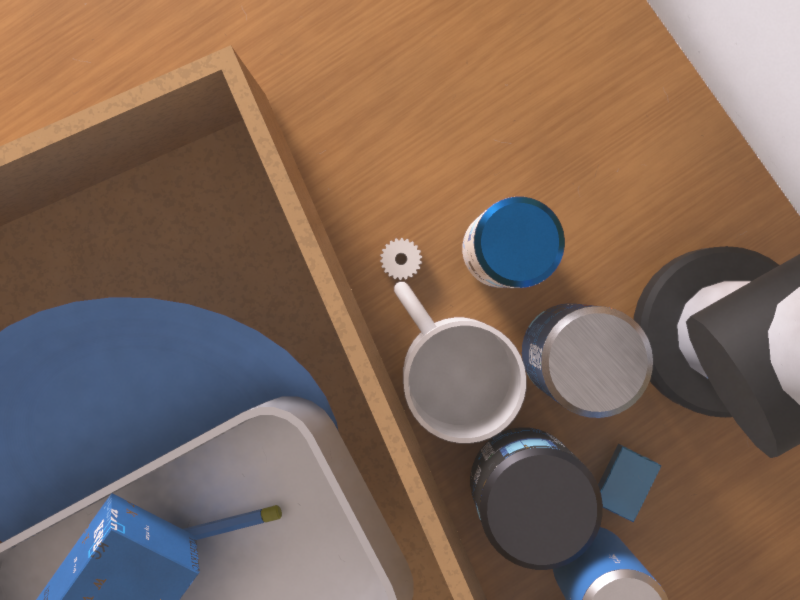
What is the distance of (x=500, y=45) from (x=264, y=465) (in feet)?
1.094

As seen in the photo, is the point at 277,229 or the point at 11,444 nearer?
the point at 11,444

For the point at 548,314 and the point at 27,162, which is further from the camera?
the point at 548,314

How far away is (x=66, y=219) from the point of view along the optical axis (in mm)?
820

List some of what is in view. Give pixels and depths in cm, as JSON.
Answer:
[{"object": "mug", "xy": [460, 375], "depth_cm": 82.0}, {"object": "can", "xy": [514, 243], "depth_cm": 68.9}]

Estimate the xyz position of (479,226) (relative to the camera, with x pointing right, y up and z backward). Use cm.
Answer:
(4.6, 4.3, -69.2)

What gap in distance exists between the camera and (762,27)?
0.397 meters

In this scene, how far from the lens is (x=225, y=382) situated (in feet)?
2.296

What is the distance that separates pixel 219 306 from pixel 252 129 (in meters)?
0.199

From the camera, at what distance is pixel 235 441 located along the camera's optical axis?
0.699 m

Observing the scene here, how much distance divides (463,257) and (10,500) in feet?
1.085

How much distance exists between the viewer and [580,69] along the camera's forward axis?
0.822m

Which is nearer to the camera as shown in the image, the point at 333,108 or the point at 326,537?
the point at 326,537

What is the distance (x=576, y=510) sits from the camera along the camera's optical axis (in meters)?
0.715

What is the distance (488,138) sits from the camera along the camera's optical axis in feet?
2.698

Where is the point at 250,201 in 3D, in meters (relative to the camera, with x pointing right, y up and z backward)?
(-0.102, 0.068, -0.820)

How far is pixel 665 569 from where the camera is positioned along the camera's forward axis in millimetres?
826

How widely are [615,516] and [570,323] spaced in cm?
19.0
